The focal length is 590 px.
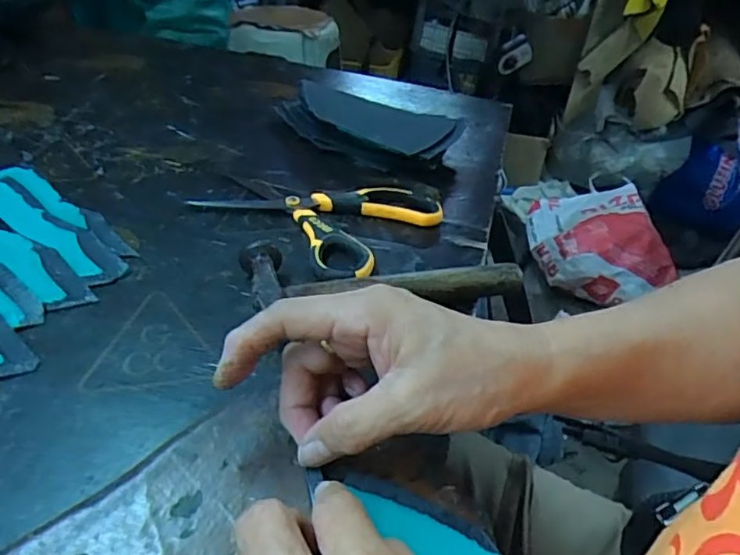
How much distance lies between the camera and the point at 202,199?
48.6 centimetres

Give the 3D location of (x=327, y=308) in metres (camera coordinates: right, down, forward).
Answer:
(-0.019, 0.014, 0.260)

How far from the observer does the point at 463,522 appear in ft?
0.85

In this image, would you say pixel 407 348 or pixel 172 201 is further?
pixel 172 201

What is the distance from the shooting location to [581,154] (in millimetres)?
1928

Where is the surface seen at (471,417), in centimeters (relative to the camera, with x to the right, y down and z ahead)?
(4.3, 5.9, 24.8)

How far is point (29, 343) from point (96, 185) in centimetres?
18.7

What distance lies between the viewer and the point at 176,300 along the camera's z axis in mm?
389

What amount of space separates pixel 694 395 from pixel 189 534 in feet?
0.81

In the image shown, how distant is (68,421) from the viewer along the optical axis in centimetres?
30.9

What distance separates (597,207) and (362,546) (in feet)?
5.44

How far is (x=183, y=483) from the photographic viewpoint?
0.27 meters

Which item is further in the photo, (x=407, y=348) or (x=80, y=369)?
(x=80, y=369)

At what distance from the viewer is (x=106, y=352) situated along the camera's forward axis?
0.34 m

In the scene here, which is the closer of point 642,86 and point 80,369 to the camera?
point 80,369

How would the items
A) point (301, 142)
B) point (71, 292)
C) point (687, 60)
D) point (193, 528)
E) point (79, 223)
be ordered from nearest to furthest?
point (193, 528) → point (71, 292) → point (79, 223) → point (301, 142) → point (687, 60)

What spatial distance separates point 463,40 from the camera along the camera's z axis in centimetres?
206.7

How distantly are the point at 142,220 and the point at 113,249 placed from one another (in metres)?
0.05

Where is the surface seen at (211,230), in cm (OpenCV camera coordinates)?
(-12.3, -3.7, 45.7)

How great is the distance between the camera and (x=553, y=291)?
1.63 m

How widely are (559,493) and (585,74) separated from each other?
1.69 meters

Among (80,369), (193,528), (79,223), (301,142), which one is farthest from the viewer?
(301,142)

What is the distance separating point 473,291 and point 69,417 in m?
0.26
